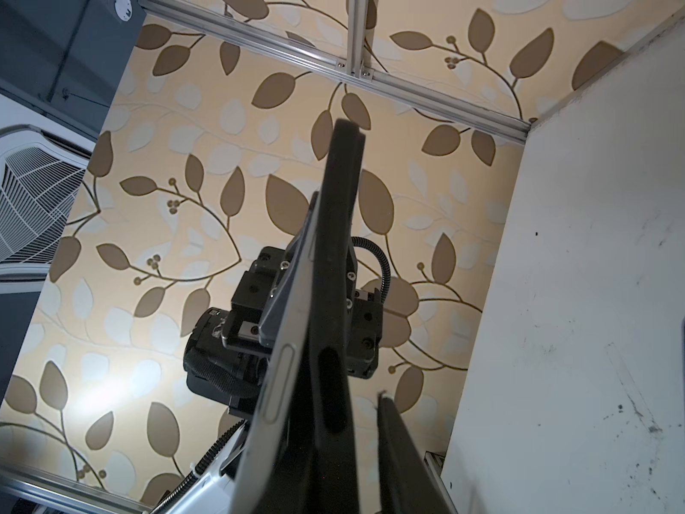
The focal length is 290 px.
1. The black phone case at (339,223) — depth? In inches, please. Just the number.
3.7
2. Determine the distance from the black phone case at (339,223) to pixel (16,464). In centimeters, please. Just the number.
100.0
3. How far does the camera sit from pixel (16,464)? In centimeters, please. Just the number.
65.6
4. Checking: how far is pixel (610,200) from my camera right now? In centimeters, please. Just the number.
36.2
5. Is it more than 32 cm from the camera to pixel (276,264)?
No
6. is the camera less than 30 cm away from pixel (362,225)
No
